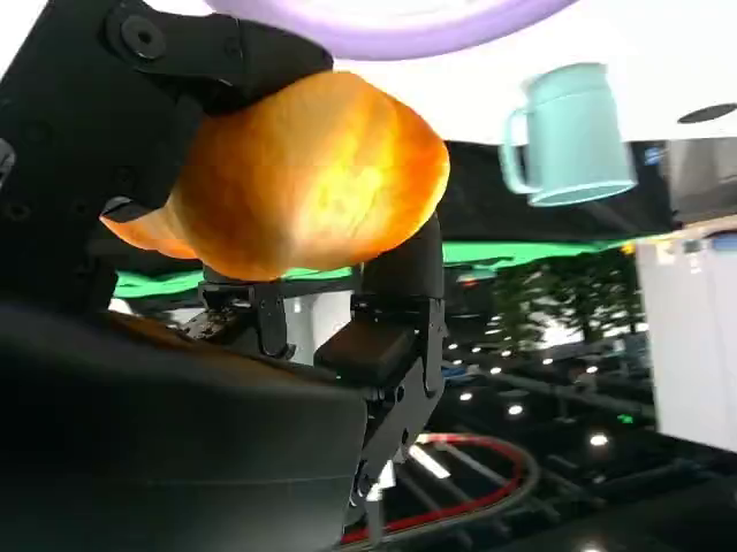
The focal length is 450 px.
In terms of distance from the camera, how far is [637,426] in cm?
429.0

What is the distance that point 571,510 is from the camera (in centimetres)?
368.3

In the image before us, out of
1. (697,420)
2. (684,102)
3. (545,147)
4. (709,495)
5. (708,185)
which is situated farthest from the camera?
(709,495)

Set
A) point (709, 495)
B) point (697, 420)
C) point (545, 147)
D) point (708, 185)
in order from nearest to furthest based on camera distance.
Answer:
point (545, 147)
point (708, 185)
point (697, 420)
point (709, 495)

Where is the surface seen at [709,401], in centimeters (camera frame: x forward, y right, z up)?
(205.0, 156.5, -56.4)

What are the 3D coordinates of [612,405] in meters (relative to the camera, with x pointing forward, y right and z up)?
(4.398, 2.385, -1.239)

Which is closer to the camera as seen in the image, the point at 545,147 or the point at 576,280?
the point at 545,147

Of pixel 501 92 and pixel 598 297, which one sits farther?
pixel 598 297

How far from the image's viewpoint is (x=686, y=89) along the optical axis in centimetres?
41.6

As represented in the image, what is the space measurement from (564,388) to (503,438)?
0.864 metres

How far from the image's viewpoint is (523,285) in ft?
12.967

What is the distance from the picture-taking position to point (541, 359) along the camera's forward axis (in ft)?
15.571

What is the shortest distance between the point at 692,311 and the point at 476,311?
157.7cm

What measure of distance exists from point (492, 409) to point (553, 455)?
751 mm

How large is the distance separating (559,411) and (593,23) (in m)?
5.016

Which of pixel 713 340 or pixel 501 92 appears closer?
pixel 501 92

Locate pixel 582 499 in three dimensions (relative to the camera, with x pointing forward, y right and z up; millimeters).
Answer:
(3746, 1785, -1850)

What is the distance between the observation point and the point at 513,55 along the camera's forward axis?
0.316m

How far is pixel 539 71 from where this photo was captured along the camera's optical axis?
0.345 metres

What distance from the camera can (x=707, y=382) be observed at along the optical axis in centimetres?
204.9

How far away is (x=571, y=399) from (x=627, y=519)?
55.53 inches

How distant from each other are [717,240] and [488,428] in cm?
358.7

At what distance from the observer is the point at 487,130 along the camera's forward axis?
47.3cm
